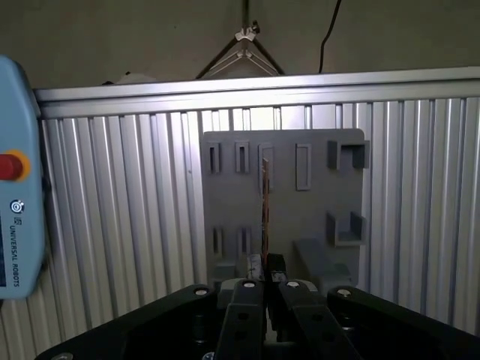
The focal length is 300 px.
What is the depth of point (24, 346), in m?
0.425
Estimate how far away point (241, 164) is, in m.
0.368
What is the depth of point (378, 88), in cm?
37.3
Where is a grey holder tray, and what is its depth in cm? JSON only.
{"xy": [316, 217], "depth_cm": 38.8}
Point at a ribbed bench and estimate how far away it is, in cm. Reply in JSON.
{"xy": [119, 226], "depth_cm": 39.9}
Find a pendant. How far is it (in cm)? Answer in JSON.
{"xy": [19, 247], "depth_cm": 36.0}
